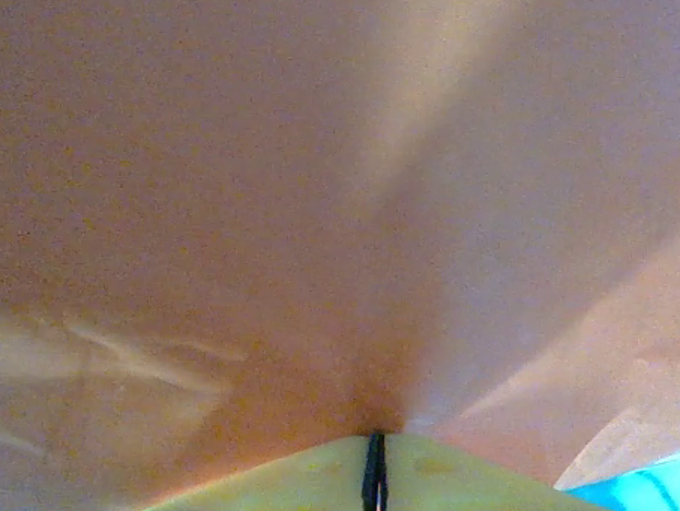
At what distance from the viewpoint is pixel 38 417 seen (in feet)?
0.255

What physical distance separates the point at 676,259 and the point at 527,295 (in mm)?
40

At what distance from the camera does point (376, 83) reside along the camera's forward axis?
0.066m

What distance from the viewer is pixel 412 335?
9.6 centimetres

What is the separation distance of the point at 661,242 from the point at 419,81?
7.2 centimetres

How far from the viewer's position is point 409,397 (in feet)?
0.343

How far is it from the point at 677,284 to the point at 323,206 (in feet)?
0.303

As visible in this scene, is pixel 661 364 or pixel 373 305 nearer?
pixel 373 305

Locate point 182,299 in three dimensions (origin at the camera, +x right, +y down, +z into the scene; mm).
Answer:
(-20, 6, 76)

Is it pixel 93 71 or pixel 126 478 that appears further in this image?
pixel 126 478

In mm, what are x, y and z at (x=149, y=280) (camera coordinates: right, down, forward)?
(-23, 3, 72)

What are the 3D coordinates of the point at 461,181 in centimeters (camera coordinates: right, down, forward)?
(1.7, -1.0, 8.0)

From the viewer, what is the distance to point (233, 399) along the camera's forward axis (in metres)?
0.090

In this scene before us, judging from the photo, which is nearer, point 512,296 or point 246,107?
point 246,107

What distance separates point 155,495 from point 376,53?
74mm

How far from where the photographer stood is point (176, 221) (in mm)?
68

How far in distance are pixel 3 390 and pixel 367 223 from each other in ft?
0.160

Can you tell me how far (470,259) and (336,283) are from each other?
0.022 metres

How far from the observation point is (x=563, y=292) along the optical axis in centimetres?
10.8

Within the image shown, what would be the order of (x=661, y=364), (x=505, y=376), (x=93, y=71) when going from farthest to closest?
(x=661, y=364), (x=505, y=376), (x=93, y=71)

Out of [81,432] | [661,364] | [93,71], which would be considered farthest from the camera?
[661,364]

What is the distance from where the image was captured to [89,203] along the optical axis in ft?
0.207

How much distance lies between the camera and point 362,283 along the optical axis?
8.4cm
